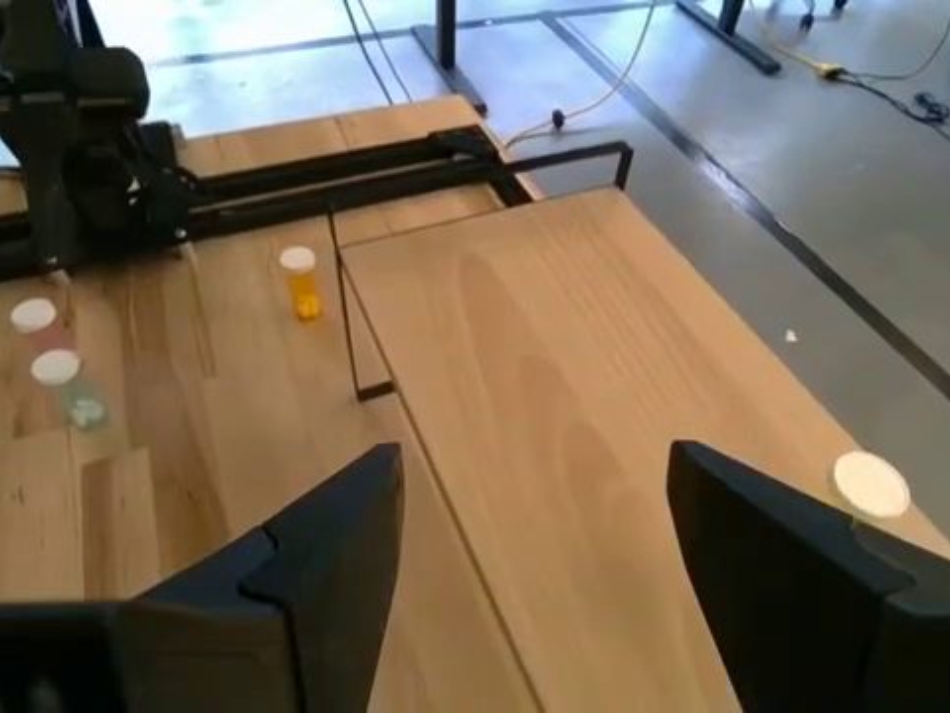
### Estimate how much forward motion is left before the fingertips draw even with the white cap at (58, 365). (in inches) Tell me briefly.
About 11.8 inches.

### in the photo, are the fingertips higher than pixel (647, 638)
Yes.

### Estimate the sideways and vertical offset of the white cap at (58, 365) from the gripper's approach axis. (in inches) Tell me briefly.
You'd move 11.7 inches to the left and 3.9 inches down.

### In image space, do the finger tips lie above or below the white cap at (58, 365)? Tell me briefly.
The finger tips appear below the white cap at (58, 365) in the frame.

